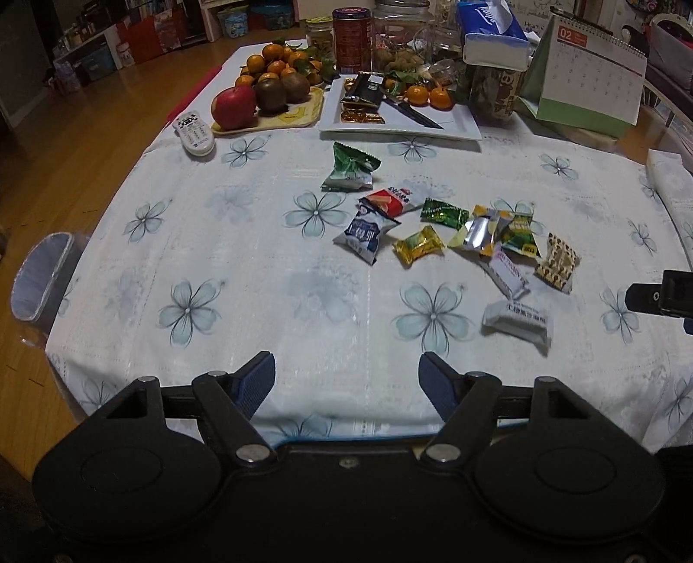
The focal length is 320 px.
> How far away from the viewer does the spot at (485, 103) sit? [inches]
approximately 18.2 in
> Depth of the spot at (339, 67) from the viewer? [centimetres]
approximately 55.6 cm
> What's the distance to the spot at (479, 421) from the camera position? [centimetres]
approximately 7.0 cm
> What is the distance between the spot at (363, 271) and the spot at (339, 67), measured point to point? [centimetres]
approximately 48.6 cm
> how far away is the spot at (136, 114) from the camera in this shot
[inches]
approximately 48.0 in
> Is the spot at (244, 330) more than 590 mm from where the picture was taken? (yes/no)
no
